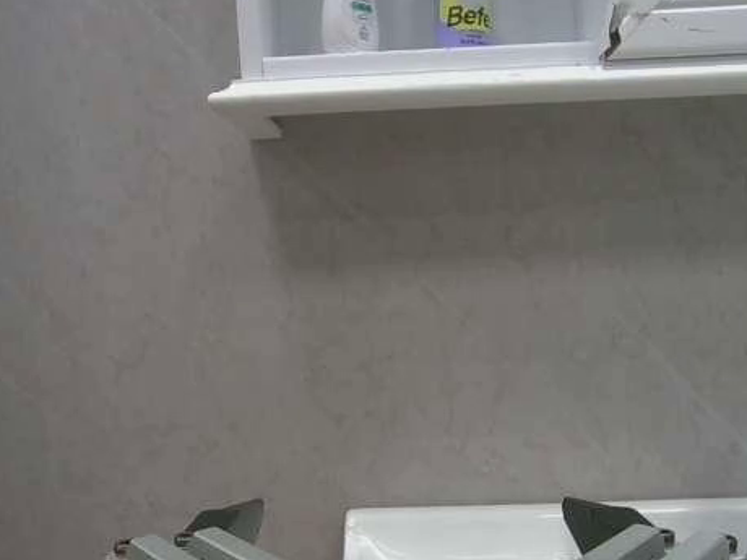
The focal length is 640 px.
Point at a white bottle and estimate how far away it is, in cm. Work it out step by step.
Pixel: (348, 18)
Edges: (323, 9), (374, 9)
Span in the image = 374 − 323 = 51 px
Physical span ≈ 3.9 cm
Distance from the camera = focal length × physical span / span in the image = 640 × 3.9 / 51 = 48.9 cm
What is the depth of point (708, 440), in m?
0.626
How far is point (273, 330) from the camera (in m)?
0.624
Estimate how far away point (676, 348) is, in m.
0.611
